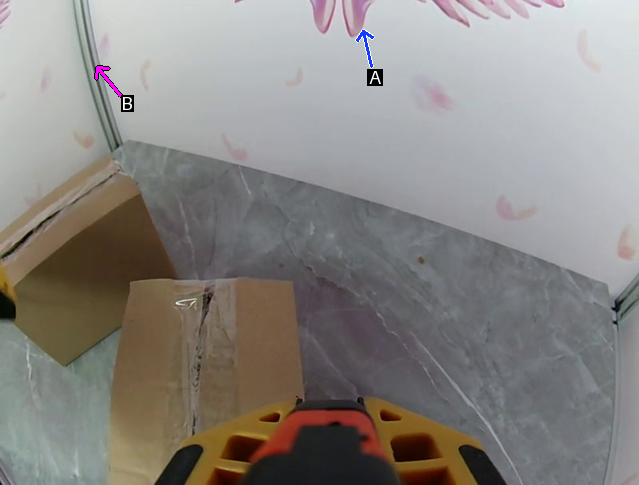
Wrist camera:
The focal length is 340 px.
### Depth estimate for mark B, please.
Roughly 551 mm.

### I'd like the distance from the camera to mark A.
It's 362 mm away.

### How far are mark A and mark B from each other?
Around 628 mm, point to point.

